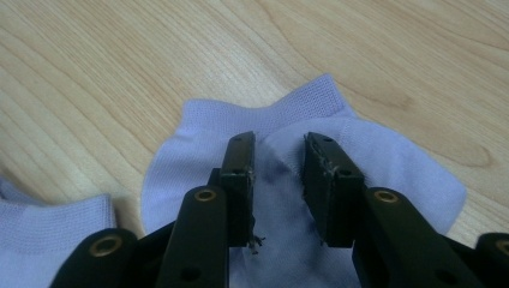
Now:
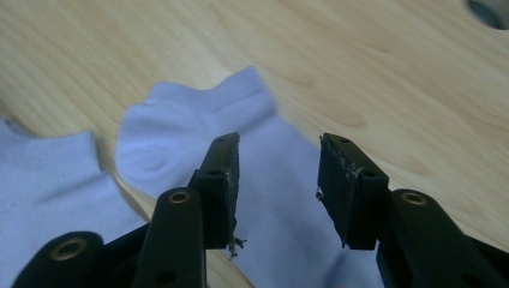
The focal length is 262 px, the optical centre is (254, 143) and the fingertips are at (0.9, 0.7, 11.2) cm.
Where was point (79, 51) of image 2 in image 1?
[89, 72]
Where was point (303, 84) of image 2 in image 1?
[396, 106]
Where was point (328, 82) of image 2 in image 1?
[431, 100]
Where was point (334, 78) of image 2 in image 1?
[439, 95]
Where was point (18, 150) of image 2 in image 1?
[10, 224]
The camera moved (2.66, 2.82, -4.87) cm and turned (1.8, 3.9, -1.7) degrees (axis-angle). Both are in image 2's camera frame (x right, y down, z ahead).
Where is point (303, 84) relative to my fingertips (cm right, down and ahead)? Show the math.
Same point in image 1: (396, 106)
Lens distortion: small
With the camera's turn undone = (396, 106) rotated by (-1.8, -3.9, 1.7) degrees = (374, 119)
Disparity in x = 374 − 303 = 71 px
Pixels from centre = 374 − 254 = 120 px
Depth = (focal length × move right − pixels from centre × move ahead) ÷ disparity = (262 × 2.66 − 120 × (-4.87)) ÷ 71 = (696.92 − (-584.4)) ÷ 71 = 1281.32 ÷ 71 = 18.0 cm
Right of the camera = (x − centre x) × depth ÷ focal length = (303 − 254) × 18.0 ÷ 262 = 3.4 cm
Down from the camera = (y − centre y) × depth ÷ focal length = (84 − 143) × 18.0 ÷ 262 = -4.1 cm
Offset = (right, down, depth) − fingertips = (3.4, -4.1, 18.0) − (0.9, 0.7, 11.2) = (2.5, -4.8, 6.8) cm
Between the fingers? no
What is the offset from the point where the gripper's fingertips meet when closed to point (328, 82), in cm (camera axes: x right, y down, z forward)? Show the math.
Same point in image 1: (431, 100)
Lens distortion: small
With the camera's turn undone = (431, 100) rotated by (-1.8, -3.9, 1.7) degrees = (406, 115)
Disparity in x = 406 − 328 = 78 px
Pixels from centre = 406 − 254 = 152 px
Depth = (focal length × move right − pixels from centre × move ahead) ÷ disparity = (262 × 2.66 − 152 × (-4.87)) ÷ 78 = (696.92 − (-740.24)) ÷ 78 = 1437.16 ÷ 78 = 18.4 cm
Right of the camera = (x − centre x) × depth ÷ focal length = (328 − 254) × 18.4 ÷ 262 = 5.2 cm
Down from the camera = (y − centre y) × depth ÷ focal length = (82 − 143) × 18.4 ÷ 262 = -4.3 cm
Offset = (right, down, depth) − fingertips = (5.2, -4.3, 18.4) − (0.9, 0.7, 11.2) = (4.3, -5.0, 7.2) cm
Between the fingers? no
